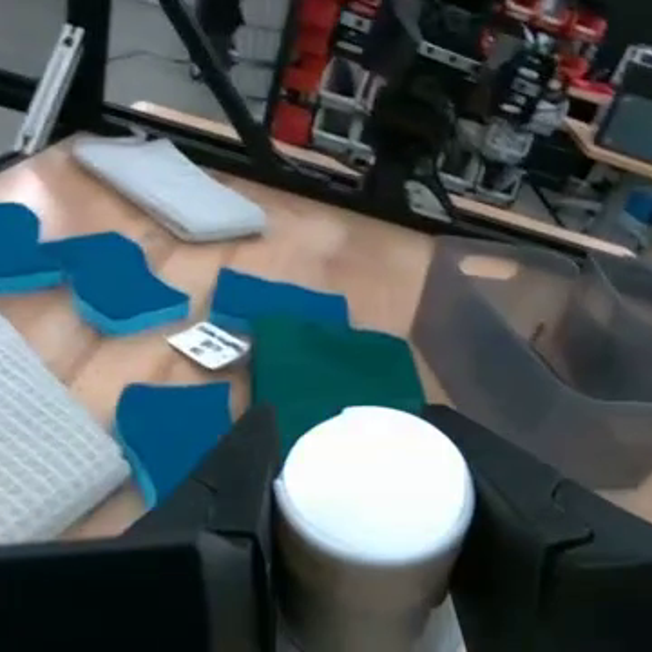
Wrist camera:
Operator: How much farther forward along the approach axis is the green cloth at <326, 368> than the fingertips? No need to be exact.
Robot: 23 cm
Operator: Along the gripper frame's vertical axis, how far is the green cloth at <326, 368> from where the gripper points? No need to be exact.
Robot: 9 cm down
